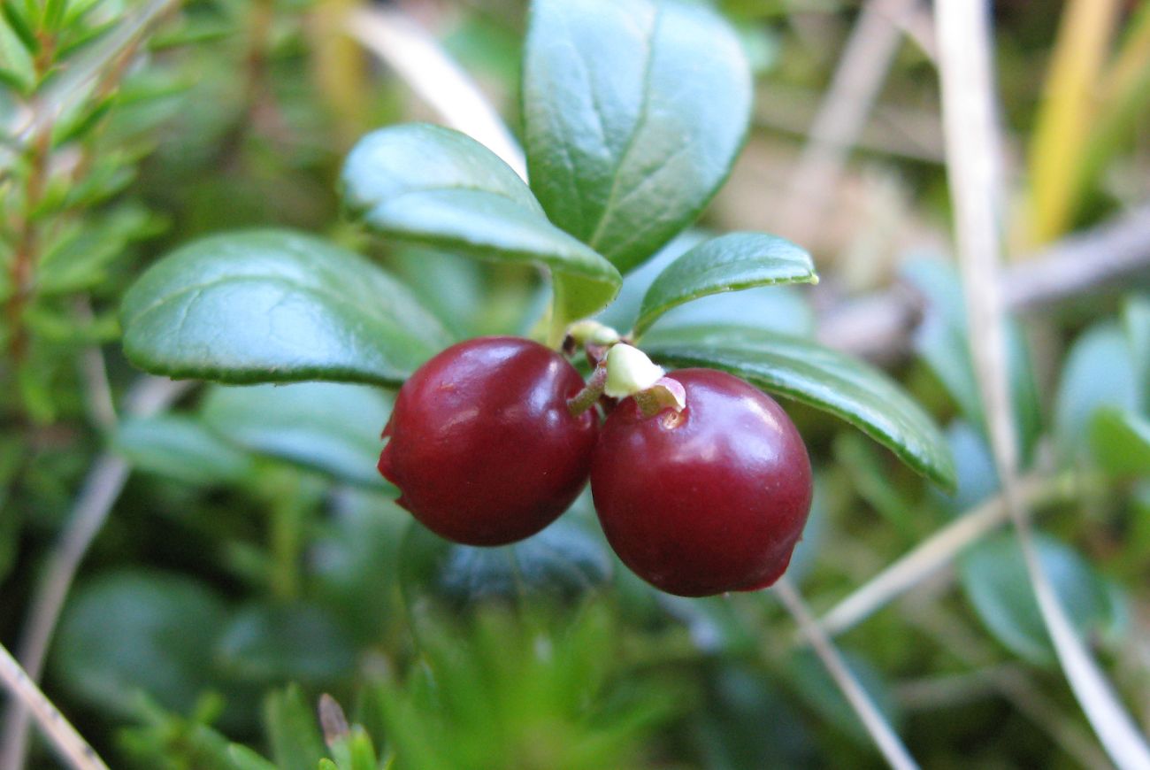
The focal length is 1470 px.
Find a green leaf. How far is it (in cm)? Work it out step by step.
Position in the image: (275, 313)
Edges: (123, 304), (440, 325)
Apparent span = √((440 − 123)² + (325 − 304)²) = 318 px
Real span ≈ 1.2 cm
Depth = focal length × real span ÷ apparent span = 1470 × 1.2 ÷ 318 = 5.5 cm
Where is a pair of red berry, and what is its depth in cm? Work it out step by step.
Position in the image: (635, 465)
Edges: (390, 420), (808, 510)
Apparent span = √((808 − 390)² + (510 − 420)²) = 428 px
Real span ≈ 1.6 cm
Depth = focal length × real span ÷ apparent span = 1470 × 1.6 ÷ 428 = 5.5 cm
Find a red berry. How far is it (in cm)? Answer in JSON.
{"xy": [704, 487], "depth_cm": 5.1}
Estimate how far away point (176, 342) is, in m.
0.054
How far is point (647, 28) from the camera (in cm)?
6.4
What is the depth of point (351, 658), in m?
0.075
